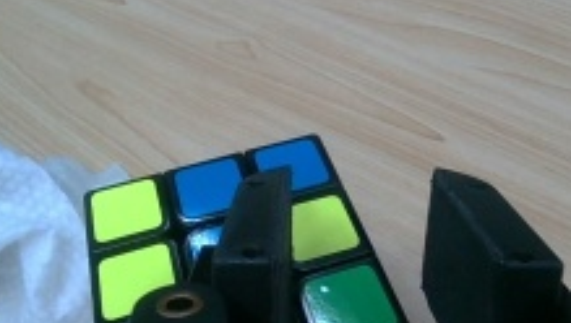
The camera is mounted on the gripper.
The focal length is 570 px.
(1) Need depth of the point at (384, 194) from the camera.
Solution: 7.7 in.
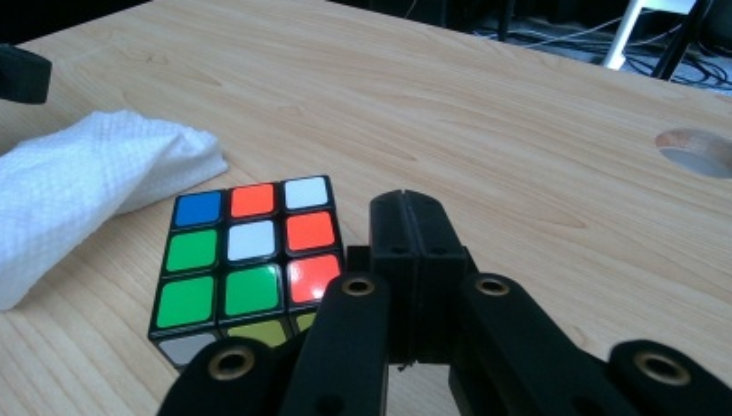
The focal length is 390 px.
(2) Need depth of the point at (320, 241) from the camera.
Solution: 4.7 in.
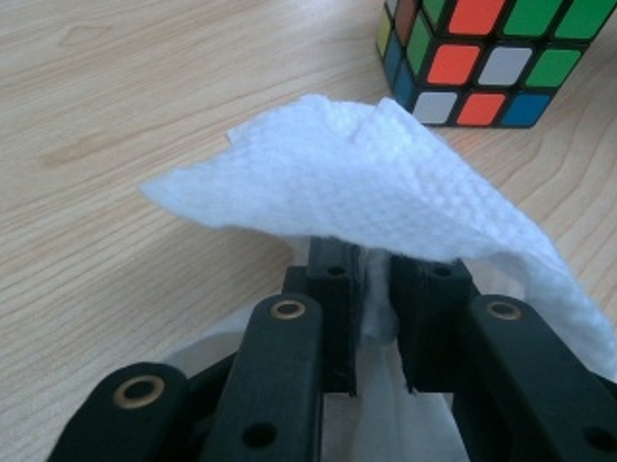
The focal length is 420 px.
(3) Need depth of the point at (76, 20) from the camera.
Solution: 7.0 in.
